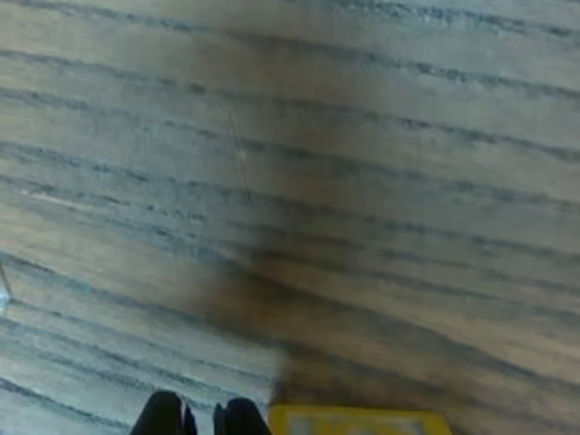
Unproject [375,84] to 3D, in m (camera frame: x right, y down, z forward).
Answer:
(0.014, -0.022, 0.113)

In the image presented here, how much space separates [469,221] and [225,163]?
1.62 inches

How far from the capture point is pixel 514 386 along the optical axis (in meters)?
0.123

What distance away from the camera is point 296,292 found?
11.9 centimetres

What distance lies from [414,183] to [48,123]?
62 mm

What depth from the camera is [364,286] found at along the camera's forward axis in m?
0.119

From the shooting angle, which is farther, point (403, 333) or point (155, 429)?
point (403, 333)

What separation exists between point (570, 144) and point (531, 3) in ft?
0.077

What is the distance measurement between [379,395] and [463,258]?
2.8cm

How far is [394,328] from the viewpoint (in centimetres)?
12.1

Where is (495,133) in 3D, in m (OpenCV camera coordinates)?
(0.033, -0.014, 0.115)

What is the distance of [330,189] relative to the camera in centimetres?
11.6

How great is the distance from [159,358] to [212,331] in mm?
11

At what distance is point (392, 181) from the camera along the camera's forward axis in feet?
0.381

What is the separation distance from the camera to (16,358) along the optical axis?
12.0cm

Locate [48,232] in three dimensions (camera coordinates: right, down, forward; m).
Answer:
(-0.042, 0.003, 0.116)

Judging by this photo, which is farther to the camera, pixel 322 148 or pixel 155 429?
pixel 322 148

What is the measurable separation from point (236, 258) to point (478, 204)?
0.041 meters

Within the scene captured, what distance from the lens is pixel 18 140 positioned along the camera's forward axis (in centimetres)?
11.3

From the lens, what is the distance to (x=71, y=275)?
0.118 metres
